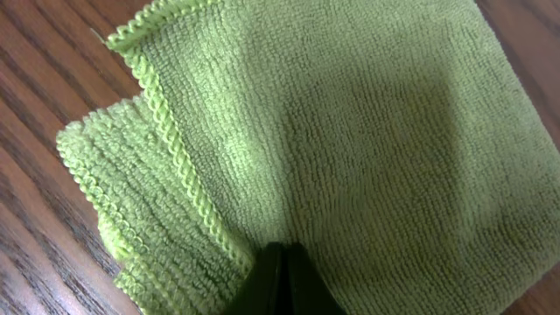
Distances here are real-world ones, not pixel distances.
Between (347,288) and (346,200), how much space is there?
3.1 centimetres

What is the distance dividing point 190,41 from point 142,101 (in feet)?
0.089

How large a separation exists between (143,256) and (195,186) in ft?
0.089

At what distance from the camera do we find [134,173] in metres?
0.093

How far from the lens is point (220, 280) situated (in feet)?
0.303

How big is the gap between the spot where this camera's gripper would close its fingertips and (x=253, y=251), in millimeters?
9

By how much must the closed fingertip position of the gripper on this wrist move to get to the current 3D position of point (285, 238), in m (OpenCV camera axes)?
(0.002, -0.006, 0.002)

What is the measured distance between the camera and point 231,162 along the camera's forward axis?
0.325 ft

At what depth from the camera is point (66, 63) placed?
100 mm

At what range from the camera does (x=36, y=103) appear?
96mm

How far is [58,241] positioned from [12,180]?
2.4 centimetres

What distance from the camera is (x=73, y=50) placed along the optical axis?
0.332 feet

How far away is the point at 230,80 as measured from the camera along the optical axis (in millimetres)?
101

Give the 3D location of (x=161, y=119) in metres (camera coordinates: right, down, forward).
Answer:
(-0.042, -0.013, 0.097)

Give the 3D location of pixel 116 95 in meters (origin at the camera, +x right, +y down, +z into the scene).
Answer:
(-0.059, -0.022, 0.101)

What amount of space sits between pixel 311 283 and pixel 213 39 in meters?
0.087

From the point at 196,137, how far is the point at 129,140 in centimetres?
2.2

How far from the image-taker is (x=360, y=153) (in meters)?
0.107

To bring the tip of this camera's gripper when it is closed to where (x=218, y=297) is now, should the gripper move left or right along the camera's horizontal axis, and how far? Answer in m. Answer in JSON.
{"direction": "left", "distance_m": 0.020}

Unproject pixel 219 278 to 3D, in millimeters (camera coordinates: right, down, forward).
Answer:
(-21, 39, 92)

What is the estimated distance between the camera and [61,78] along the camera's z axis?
0.099m
